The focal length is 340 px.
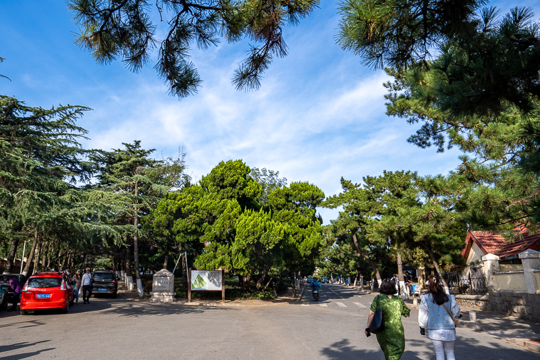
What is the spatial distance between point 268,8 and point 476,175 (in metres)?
8.18

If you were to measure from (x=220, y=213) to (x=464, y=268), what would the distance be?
68.2 ft

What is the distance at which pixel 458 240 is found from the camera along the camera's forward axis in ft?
73.8

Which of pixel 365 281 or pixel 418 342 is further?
pixel 365 281

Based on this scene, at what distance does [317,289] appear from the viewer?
26766mm

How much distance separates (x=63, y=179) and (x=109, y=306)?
25.8ft

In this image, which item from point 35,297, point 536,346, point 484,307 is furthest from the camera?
point 484,307

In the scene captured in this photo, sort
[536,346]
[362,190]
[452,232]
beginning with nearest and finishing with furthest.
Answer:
[536,346] < [452,232] < [362,190]

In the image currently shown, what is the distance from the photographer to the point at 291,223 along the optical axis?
2467 centimetres

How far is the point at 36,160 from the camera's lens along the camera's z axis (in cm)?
1555

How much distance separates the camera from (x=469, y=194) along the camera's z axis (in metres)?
8.66

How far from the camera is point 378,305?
4.77 m

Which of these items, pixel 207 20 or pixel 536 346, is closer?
pixel 207 20

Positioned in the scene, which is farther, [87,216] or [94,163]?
[94,163]

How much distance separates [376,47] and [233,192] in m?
19.6

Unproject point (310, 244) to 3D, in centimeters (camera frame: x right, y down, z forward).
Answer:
(280, 439, 2347)

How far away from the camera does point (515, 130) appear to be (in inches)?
326

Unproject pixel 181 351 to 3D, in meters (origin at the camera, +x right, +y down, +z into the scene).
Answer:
(-1.75, 3.40, 6.80)

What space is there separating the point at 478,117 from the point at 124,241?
96.8 feet

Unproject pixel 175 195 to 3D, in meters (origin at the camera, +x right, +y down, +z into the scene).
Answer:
(-6.53, 1.07, 23.59)

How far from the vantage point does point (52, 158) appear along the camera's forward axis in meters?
19.8

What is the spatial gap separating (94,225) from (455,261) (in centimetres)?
2295

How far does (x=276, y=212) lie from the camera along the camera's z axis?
25.5 m
